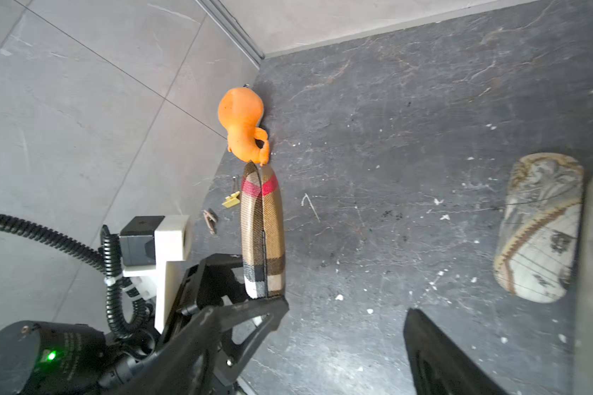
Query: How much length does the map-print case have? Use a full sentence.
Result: The maximum extent of the map-print case is roughly 15.9 cm.
